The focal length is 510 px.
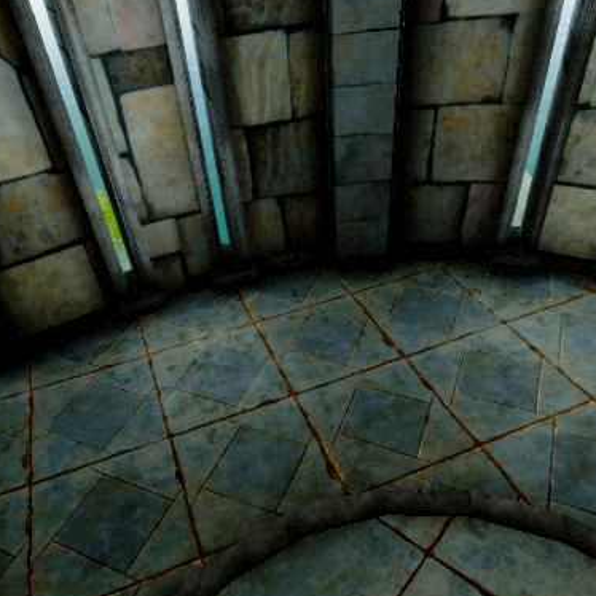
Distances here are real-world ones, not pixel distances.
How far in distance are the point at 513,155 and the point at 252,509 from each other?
135 inches

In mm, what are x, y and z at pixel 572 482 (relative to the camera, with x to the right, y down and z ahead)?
(1666, 1127, 3034)

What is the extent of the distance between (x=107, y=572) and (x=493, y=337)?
3.23m

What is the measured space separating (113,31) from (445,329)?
129 inches

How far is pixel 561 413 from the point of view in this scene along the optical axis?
3.46 meters

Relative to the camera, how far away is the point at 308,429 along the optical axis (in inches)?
137

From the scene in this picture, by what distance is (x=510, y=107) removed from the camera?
4146mm

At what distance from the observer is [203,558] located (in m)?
2.78

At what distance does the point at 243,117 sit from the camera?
4176 mm

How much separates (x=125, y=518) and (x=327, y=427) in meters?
1.43

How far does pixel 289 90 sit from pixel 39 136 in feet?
6.14

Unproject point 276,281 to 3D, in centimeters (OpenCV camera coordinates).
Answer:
(-21, -14, 496)

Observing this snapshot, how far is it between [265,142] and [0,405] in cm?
296

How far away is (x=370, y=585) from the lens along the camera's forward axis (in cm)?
261

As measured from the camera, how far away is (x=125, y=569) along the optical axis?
2755mm

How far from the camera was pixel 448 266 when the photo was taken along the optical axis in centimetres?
497

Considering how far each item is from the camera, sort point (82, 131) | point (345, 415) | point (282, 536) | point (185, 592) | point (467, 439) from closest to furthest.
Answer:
1. point (185, 592)
2. point (282, 536)
3. point (467, 439)
4. point (345, 415)
5. point (82, 131)

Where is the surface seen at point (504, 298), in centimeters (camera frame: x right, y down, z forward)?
(181, 3, 451)

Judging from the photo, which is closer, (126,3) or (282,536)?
(282,536)

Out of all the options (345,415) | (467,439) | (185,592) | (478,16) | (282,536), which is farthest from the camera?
(478,16)

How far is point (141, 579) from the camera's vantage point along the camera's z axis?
8.88 ft

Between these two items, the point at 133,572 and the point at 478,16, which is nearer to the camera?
the point at 133,572

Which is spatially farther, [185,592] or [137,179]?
[137,179]
